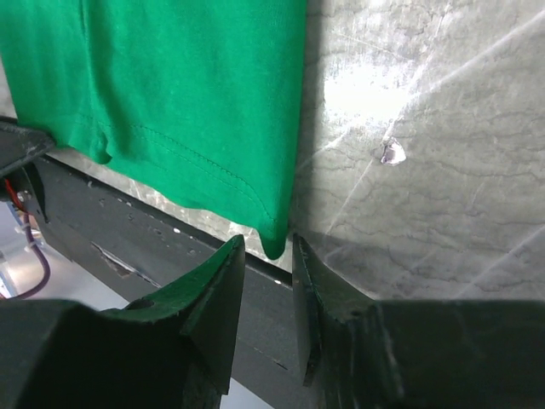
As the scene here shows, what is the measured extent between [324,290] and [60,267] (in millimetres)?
436

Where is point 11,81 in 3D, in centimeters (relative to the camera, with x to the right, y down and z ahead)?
(-18.6, -8.4, 23.0)

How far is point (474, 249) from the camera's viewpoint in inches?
4.25

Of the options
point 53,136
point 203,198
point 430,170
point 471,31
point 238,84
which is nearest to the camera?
point 471,31

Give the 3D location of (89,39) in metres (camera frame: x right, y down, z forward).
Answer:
(-0.095, -0.082, 0.166)

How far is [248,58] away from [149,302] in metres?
0.088

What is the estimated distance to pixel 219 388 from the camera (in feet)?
0.301

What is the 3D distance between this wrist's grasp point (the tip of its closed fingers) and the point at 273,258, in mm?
11

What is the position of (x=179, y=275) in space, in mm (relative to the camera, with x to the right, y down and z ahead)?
(-71, 51, 236)

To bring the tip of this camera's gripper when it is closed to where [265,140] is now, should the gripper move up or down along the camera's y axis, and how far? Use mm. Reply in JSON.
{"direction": "up", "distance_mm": 43}

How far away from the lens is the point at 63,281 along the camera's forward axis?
0.429 meters

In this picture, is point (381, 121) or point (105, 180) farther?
point (105, 180)

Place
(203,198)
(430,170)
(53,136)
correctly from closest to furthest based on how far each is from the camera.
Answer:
(430,170), (203,198), (53,136)

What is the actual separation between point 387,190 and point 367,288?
0.155 ft

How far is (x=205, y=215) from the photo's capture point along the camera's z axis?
0.626ft

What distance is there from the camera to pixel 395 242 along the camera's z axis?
12.4 cm

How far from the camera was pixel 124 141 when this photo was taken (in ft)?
0.626

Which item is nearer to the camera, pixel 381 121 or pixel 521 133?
pixel 521 133

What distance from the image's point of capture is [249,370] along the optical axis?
231 millimetres

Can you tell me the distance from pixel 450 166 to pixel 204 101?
10.1 cm

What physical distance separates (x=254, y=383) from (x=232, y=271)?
0.164 meters

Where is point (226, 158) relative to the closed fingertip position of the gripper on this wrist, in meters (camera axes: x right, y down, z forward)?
(-0.019, -0.039, 0.002)

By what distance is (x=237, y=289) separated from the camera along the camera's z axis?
12.3 centimetres

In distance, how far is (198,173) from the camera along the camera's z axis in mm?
168

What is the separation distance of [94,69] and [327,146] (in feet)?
0.440

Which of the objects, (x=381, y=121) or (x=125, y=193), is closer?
(x=381, y=121)

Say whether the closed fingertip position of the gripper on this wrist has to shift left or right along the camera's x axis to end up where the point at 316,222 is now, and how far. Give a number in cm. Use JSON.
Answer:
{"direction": "right", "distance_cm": 2.1}
